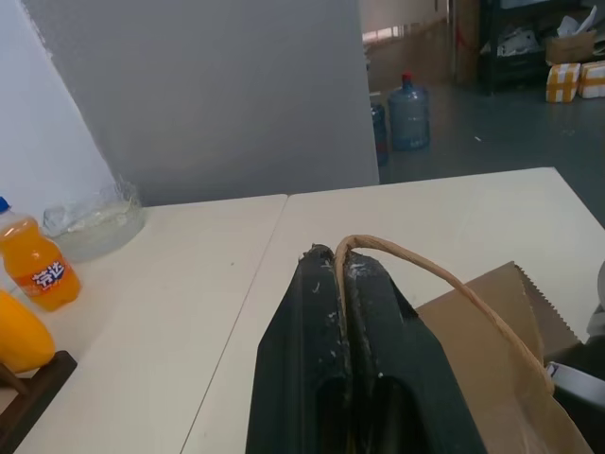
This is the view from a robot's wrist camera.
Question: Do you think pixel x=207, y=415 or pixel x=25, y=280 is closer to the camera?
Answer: pixel x=207, y=415

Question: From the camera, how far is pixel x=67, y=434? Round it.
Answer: 34cm

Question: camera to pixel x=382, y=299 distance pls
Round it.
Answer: 7cm

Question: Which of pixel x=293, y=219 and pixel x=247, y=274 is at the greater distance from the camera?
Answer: pixel x=293, y=219

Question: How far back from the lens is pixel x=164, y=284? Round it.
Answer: 51cm

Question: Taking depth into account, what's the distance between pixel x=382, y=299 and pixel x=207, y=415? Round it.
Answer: 31cm

